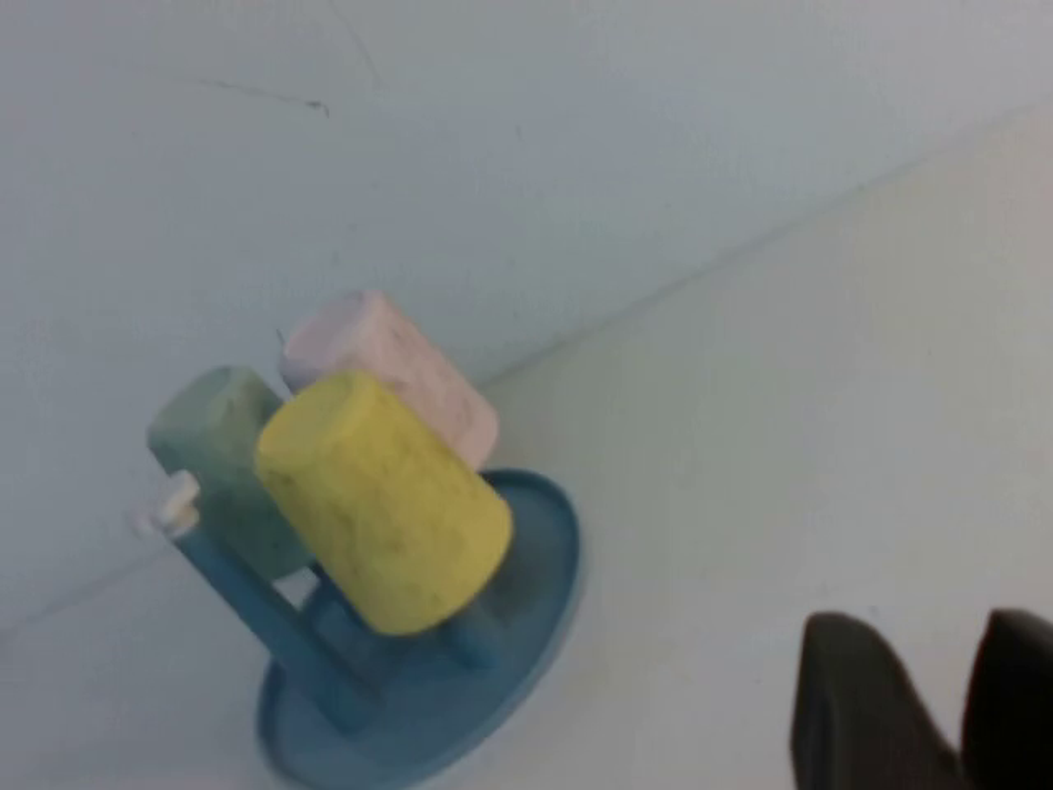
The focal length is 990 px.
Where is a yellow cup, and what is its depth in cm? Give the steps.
Location: (400, 522)
Opposite edges: (286, 402), (469, 598)
Span in pixels = sqrt((469 - 286)^2 + (598 - 402)^2) = 268 px
Actual span: about 10.2 cm
Distance = focal length * actual span / span in pixels = 990 * 10.2 / 268 = 37.7 cm
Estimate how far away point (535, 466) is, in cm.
51.5
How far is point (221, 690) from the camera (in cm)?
52.5
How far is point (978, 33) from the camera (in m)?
0.48
